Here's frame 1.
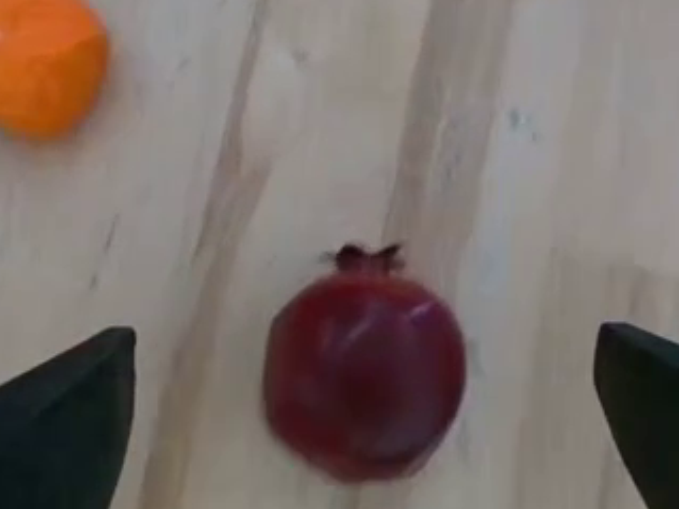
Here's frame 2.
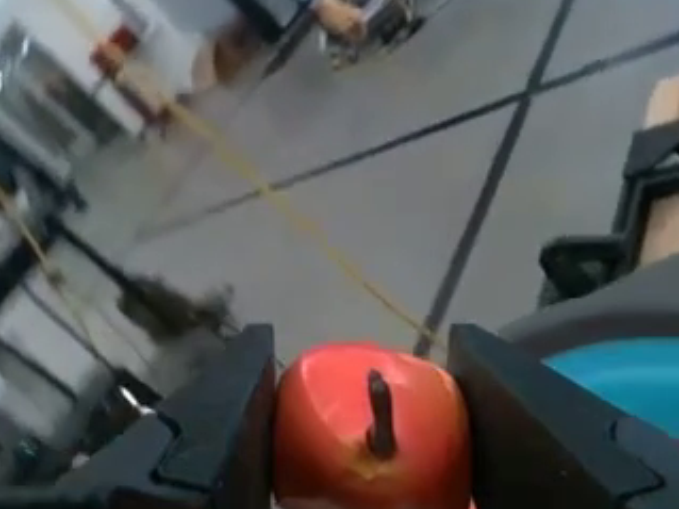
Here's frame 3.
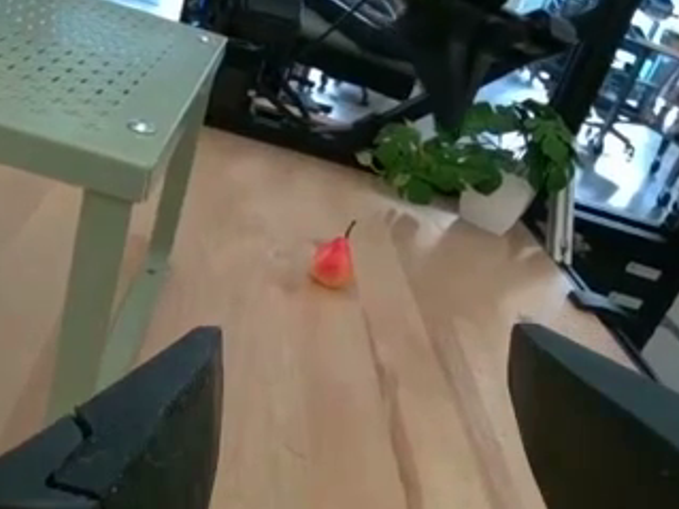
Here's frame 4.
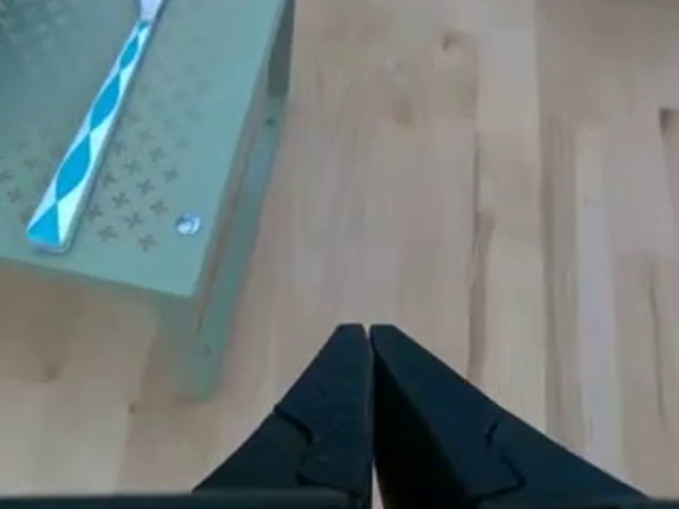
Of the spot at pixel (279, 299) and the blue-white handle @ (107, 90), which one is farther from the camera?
spot at pixel (279, 299)

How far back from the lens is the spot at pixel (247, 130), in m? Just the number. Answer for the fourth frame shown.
0.31

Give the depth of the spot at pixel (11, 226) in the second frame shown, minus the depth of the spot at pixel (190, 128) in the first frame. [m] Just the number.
2.26

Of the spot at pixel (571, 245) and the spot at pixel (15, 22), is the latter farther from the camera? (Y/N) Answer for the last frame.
N

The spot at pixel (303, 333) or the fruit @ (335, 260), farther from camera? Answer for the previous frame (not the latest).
fruit @ (335, 260)

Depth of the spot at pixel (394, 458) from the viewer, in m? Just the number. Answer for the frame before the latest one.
0.36

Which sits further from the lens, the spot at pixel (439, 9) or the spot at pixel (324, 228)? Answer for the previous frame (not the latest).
spot at pixel (324, 228)

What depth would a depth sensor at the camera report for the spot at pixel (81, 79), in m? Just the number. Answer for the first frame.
0.16

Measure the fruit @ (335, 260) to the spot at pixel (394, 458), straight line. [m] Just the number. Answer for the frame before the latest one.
0.17

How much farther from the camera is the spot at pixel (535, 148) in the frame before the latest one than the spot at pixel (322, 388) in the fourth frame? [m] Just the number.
0.59

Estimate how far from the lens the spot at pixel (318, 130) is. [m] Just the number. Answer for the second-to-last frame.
0.76

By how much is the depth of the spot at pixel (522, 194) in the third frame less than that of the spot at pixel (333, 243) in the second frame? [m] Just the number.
2.35

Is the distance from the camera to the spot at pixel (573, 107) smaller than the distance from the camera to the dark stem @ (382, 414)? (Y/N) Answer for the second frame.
N

